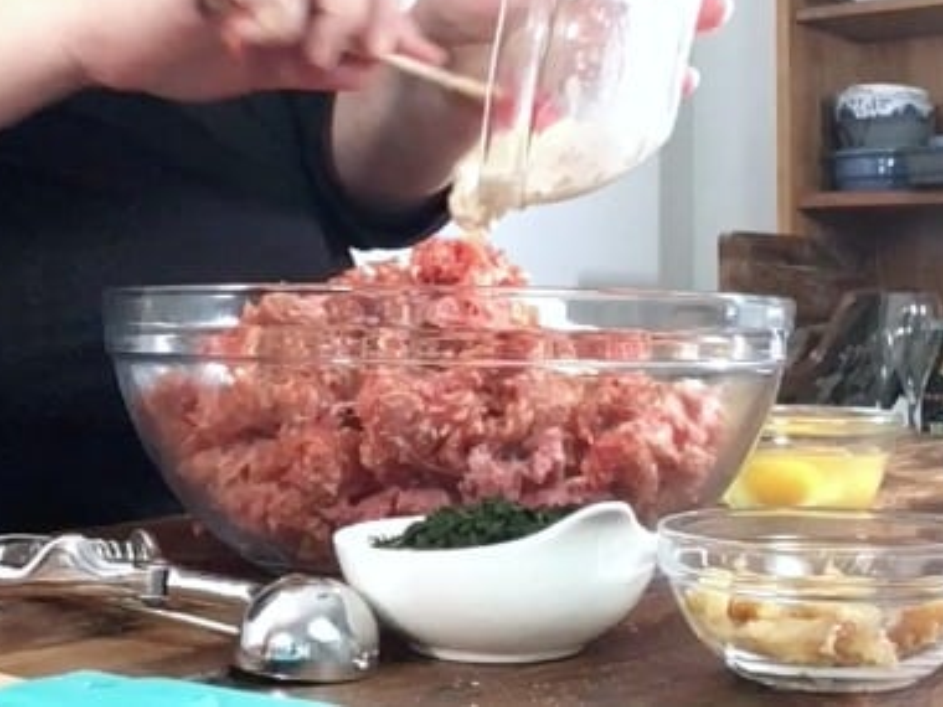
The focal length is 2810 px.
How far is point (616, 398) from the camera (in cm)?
104.8
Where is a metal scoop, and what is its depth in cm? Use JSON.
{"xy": [142, 586], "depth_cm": 100.4}
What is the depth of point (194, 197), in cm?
135.8
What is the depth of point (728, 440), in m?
1.090
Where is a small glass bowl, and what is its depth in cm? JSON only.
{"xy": [830, 591], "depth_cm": 90.4}
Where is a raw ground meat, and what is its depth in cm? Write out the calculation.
Pixel: (418, 408)
Endpoints: (140, 413), (720, 403)
Size in pixels = sqrt((720 - 140)^2 + (413 - 403)^2) = 580 px
Real size ≈ 21.6 cm
Distance from the camera = focal length * real size / size in pixels = 2810 * 21.6 / 580 = 104.6 cm
